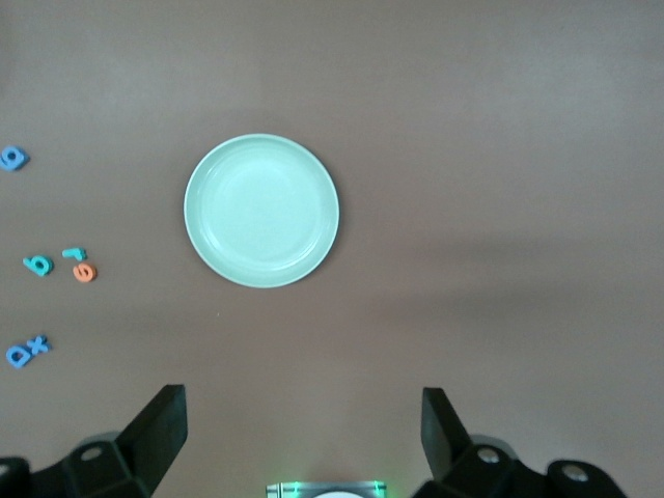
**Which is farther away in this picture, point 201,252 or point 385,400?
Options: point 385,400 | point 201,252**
point 385,400

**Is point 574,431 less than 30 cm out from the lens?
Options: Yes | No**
No

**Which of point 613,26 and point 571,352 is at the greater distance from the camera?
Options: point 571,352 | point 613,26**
point 571,352

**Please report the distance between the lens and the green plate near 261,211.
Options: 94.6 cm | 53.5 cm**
53.5 cm

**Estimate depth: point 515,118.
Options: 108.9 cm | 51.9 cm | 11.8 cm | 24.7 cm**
51.9 cm

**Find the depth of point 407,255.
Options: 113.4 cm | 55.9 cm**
55.9 cm

